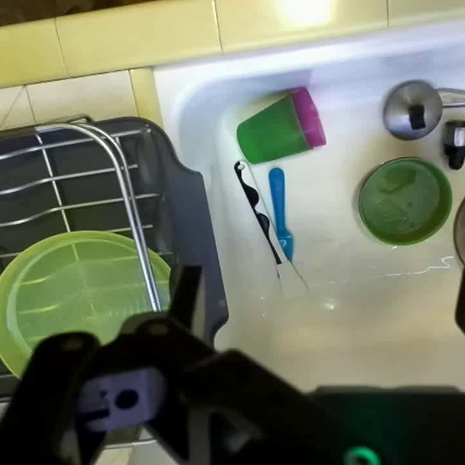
Could you tell me the width of the round green bowl at (405, 201)?
A. 5 inches
B. 10 inches
A.
Tell me the distance from the viewpoint to the round green bowl at (405, 201).
A. 26 inches
B. 47 inches
C. 15 inches
D. 8 inches
A.
